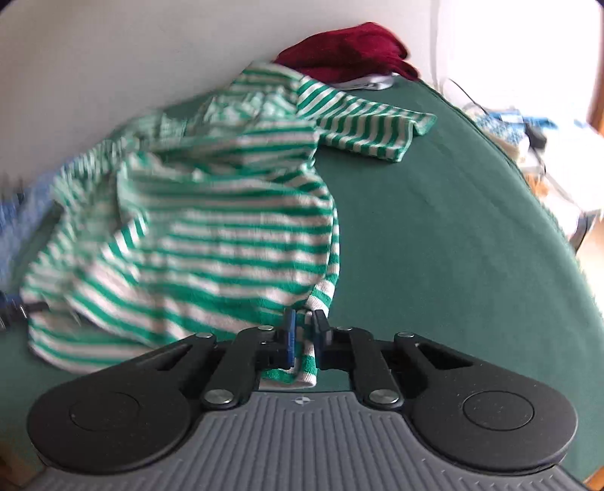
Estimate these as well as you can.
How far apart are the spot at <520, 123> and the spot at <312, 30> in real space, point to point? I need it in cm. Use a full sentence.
The Euclidean distance from the spot at <520, 123> to the spot at <312, 30> measures 57.9 cm.
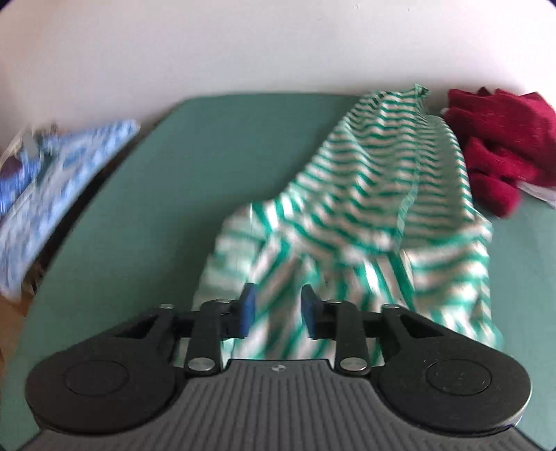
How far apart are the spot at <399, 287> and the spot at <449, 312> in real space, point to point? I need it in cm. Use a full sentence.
The Euclidean distance from the spot at <399, 287> to the spot at <449, 312> measures 4.0 cm.
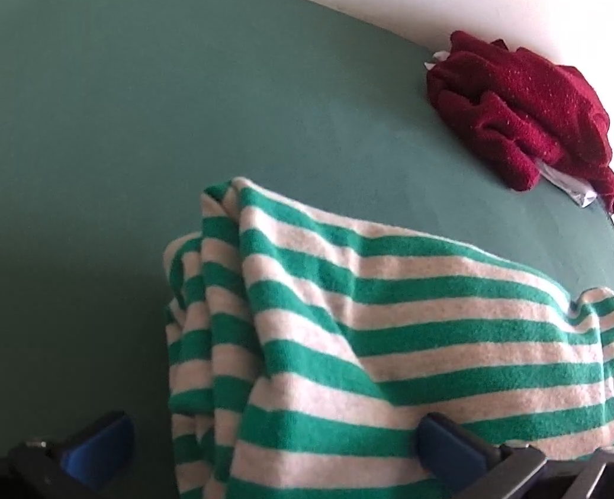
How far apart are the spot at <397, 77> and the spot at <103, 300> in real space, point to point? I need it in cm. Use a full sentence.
The Euclidean distance from the spot at <397, 77> to the spot at <103, 300> measures 36.7 cm.
